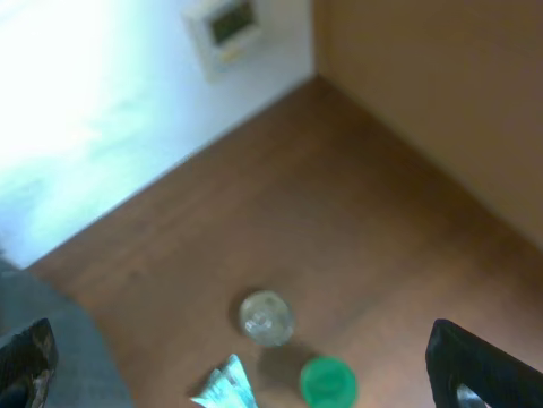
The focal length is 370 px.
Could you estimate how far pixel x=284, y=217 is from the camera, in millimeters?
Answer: Maybe 637 mm.
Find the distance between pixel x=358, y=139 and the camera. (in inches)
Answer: Maybe 27 in.
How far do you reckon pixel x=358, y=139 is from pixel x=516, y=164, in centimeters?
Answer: approx 25 cm
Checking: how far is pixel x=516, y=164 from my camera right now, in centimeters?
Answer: 51 cm.
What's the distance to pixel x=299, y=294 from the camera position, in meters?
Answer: It's about 0.57 m away.
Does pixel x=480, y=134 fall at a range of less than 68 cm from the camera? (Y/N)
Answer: Y
